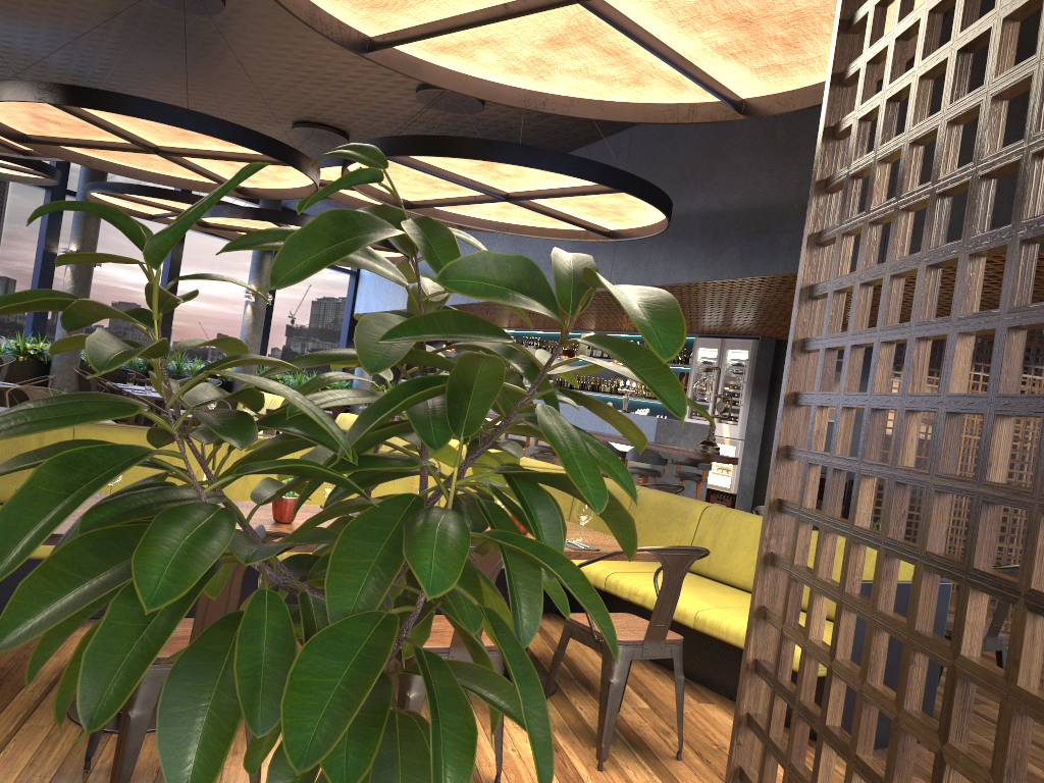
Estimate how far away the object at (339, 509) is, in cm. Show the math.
Endpoints: (319, 512), (364, 502)
Real size ≈ 21.7 cm
Size in the image = √((364 - 319)² + (512 - 502)²) = 46 px
Focal length ≈ 900 px
Distance from the camera = focal length × real size / size in the image = 900 × 21.7 / 46 = 424.6 cm
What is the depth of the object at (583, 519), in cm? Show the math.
Endpoints: (584, 503), (575, 543)
Real size ≈ 20.1 cm
Size in the image = √((584 - 575)² + (543 - 503)²) = 41 px
Distance from the camera = focal length × real size / size in the image = 900 × 20.1 / 41 = 441.2 cm
